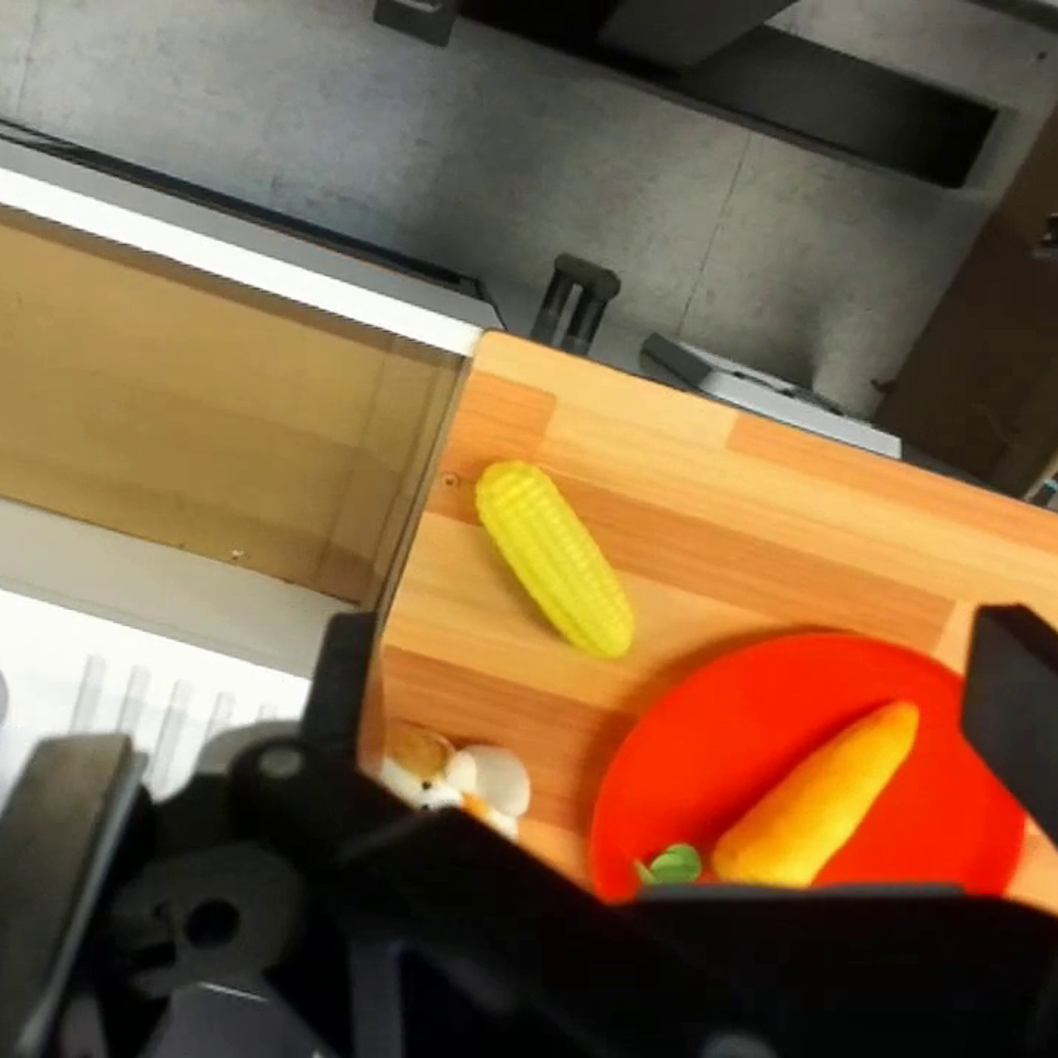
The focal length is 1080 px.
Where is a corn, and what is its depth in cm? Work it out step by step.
Pixel: (556, 560)
Edges: (520, 586), (591, 536)
Size in the image = sqrt((591 - 520)**2 + (586 - 536)**2) = 87 px
Actual size ~ 3.4 cm
Depth = focal length * actual size / size in the image = 1080 * 3.4 / 87 = 42.2 cm
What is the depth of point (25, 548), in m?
0.49
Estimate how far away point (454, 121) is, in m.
0.94
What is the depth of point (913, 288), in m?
0.99
